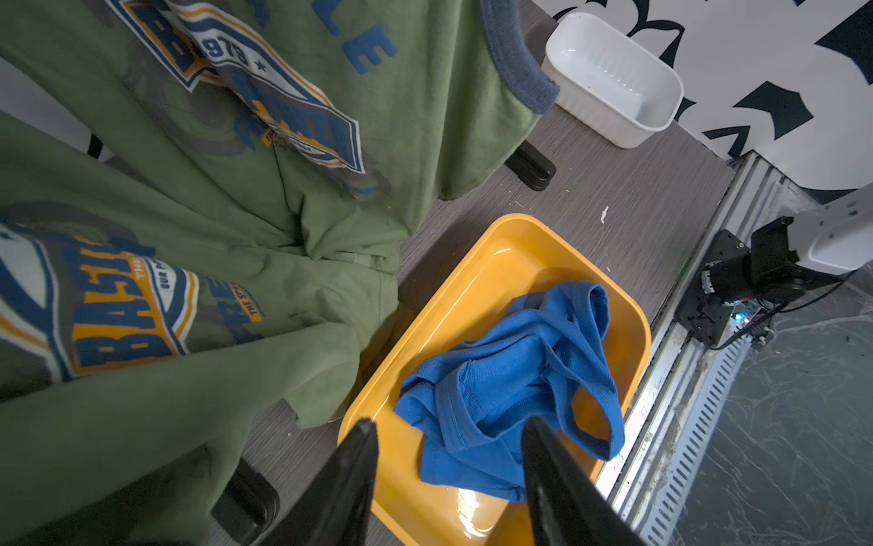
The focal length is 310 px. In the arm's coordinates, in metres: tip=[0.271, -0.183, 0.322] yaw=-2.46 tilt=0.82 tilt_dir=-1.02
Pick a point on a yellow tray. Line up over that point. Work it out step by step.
Yellow tray: at (496, 264)
Spot straight below the gripper: (412, 394)
Error right in the image ~ 0.120 m
Error up in the image ~ 0.163 m
Image right, in the arm's axes = (cos(yaw), sin(yaw)) = (cos(-2.46), sin(-2.46)) = (-0.777, -0.630)
Image up, in the arm's axes = (-sin(yaw), cos(yaw)) = (0.630, -0.777)
Move = error right * image right + error up * image up = 0.120 * (-0.777, -0.630) + 0.163 * (0.630, -0.777) = (0.009, -0.202) m
New position = tip + move = (0.271, -0.183) + (0.009, -0.202) = (0.280, -0.385) m
Distance to move = sqrt(0.009**2 + (-0.202)**2) = 0.202 m
Lined up before moving (within 0.02 m)? 0.202 >= 0.02, so no
